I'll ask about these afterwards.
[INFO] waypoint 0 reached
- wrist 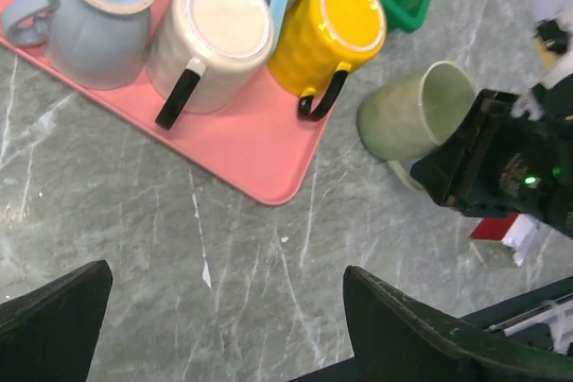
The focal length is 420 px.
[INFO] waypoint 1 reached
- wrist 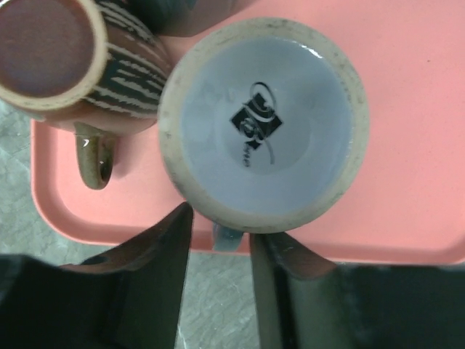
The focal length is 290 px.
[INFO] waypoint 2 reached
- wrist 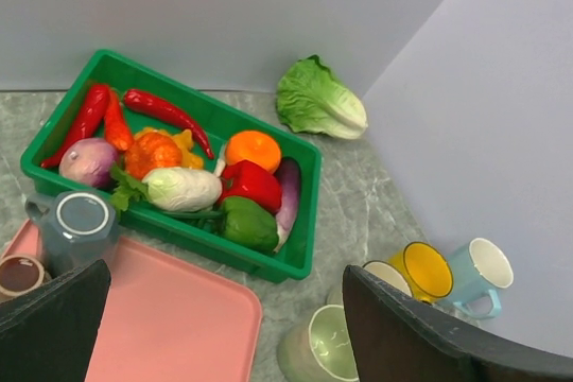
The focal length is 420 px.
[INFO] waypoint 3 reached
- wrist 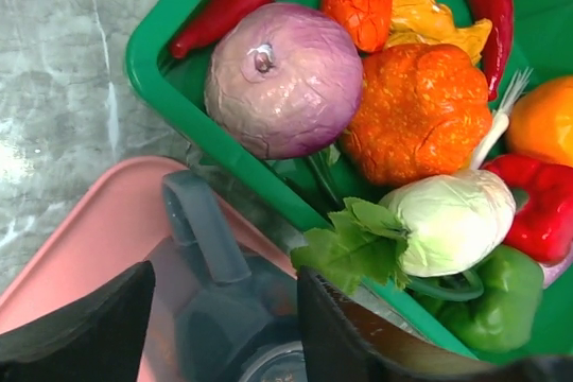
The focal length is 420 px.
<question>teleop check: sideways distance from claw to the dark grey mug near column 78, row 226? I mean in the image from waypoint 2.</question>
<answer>148 millimetres left.</answer>
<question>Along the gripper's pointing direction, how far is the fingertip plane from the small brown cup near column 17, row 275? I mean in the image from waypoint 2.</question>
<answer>115 millimetres.</answer>
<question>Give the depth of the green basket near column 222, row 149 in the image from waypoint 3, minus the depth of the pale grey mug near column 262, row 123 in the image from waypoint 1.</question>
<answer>82 millimetres.</answer>
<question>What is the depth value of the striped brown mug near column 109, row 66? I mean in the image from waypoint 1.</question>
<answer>90 millimetres.</answer>
